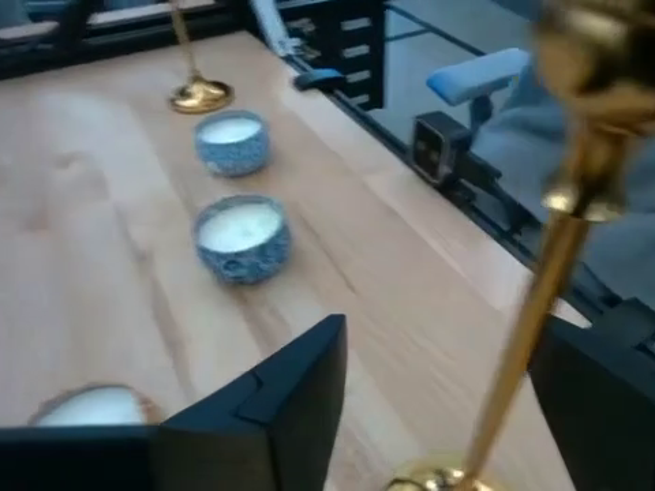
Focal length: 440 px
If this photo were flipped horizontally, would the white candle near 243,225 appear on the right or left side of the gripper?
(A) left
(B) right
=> B
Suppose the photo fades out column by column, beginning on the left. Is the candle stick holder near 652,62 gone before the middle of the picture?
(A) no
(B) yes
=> A
